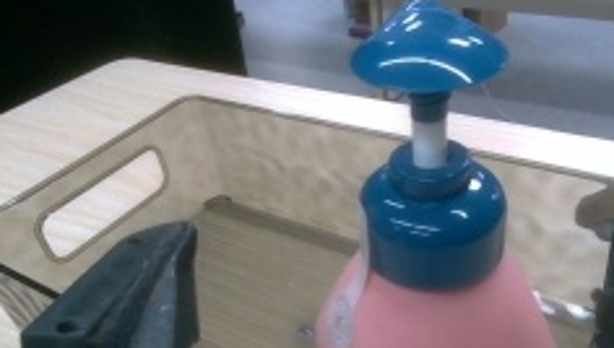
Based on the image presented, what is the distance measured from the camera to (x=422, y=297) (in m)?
0.137

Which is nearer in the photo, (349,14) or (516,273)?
(516,273)

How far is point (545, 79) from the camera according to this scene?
6.330 ft

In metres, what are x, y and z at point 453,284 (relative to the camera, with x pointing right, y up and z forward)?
(0.036, -0.027, 0.134)

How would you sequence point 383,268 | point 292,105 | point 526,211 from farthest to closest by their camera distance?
point 292,105, point 526,211, point 383,268

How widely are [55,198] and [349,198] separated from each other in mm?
154

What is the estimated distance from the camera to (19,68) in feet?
3.710

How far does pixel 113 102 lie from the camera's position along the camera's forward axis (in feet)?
1.824

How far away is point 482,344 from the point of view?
0.137 meters

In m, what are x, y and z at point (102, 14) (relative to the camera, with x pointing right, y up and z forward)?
(-0.448, 0.351, 1.310)

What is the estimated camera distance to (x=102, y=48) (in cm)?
132.4

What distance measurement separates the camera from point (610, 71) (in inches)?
75.26

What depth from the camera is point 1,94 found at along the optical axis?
1.101 m

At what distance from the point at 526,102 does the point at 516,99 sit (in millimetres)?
36

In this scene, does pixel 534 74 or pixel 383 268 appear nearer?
pixel 383 268

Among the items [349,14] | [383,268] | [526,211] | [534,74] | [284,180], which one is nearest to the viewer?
[383,268]

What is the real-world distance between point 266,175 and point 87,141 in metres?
0.218

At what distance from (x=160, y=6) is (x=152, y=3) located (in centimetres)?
1.9

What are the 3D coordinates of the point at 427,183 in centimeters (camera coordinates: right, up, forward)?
(2.8, -0.2, 12.9)

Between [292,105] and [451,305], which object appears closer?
[451,305]

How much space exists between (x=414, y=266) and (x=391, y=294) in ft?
0.040

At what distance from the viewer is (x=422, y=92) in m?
0.115

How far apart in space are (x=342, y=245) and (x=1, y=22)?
0.999 metres
